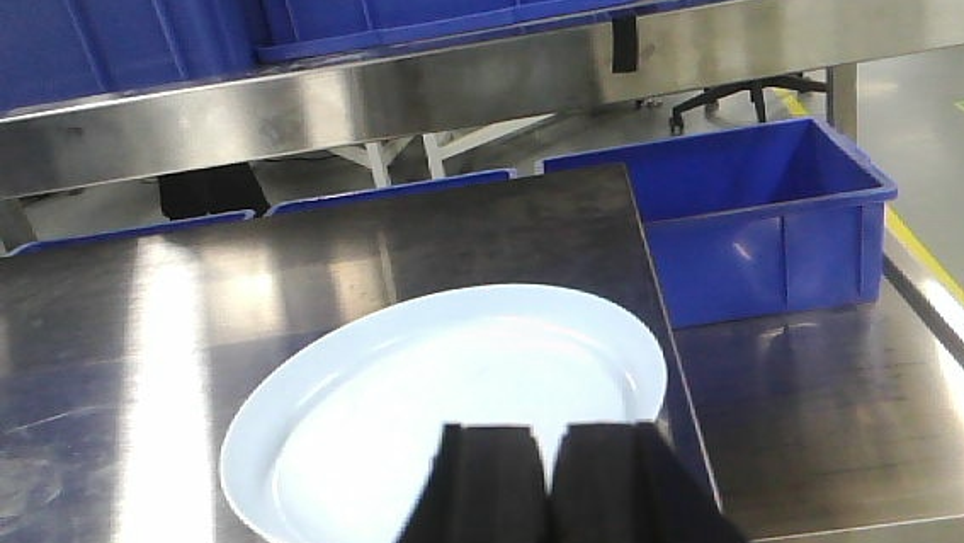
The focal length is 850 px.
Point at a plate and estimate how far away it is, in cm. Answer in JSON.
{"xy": [327, 453], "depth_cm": 36.5}
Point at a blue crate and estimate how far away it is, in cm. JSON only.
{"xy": [760, 215], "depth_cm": 110.5}
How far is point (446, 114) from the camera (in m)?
0.617
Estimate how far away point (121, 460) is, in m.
0.387
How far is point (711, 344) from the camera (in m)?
1.157
